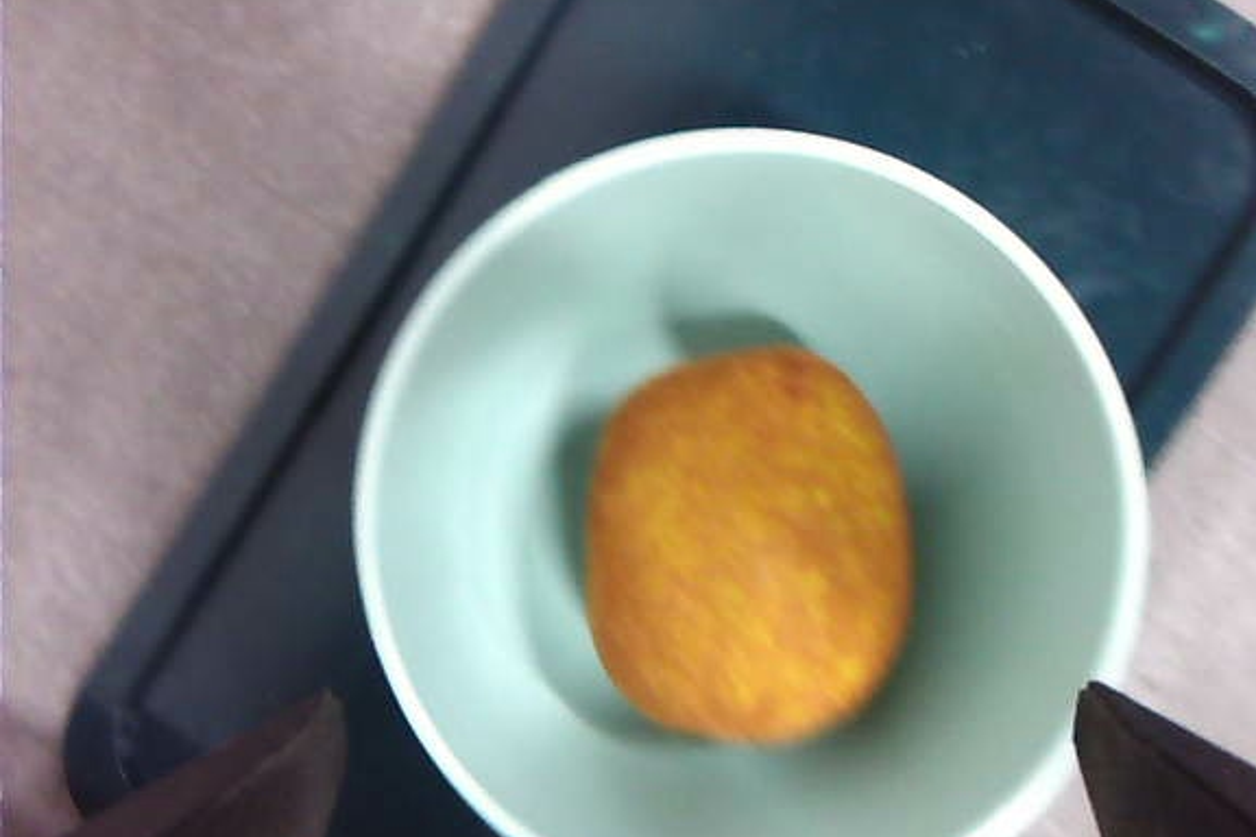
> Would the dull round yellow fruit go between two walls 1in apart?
Nope.
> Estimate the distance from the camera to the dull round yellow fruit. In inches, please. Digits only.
6.5
